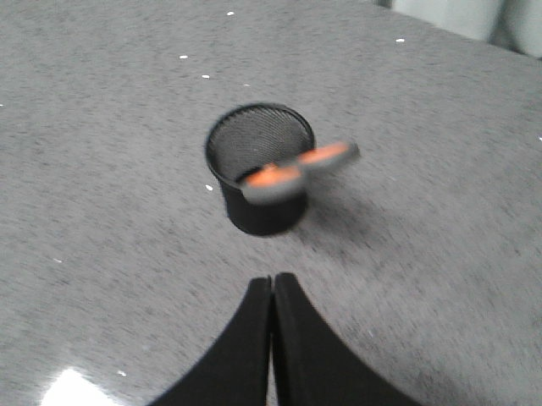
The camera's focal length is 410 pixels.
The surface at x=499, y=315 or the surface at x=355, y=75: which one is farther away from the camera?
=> surface at x=355, y=75
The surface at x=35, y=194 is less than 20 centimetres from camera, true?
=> nope
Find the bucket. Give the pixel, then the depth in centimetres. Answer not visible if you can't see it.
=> x=259, y=139, 38.3 centimetres
